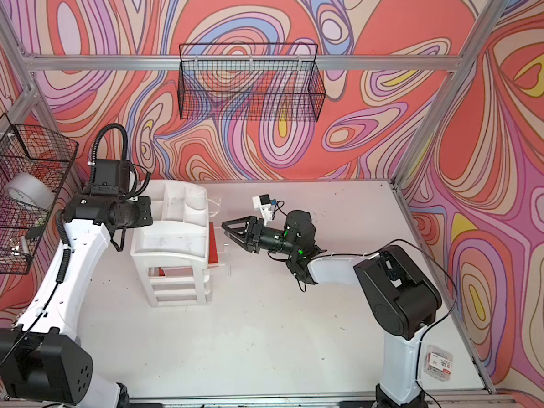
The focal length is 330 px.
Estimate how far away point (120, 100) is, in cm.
102.1
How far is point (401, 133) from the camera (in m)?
1.121
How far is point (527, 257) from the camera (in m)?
0.731
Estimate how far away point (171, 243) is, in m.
0.820
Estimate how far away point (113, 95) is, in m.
1.010
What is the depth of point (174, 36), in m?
0.888
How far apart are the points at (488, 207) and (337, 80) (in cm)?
52.3
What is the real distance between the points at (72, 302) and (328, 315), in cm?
68.6
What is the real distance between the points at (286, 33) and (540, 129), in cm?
61.3
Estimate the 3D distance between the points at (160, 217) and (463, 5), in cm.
91.1
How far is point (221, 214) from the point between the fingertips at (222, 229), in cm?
9.2
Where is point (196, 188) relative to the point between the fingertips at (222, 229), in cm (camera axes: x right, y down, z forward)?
-7.0, -10.6, 2.1
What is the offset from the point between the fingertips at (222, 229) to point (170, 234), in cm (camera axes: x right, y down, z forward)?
-13.1, 1.1, -3.2
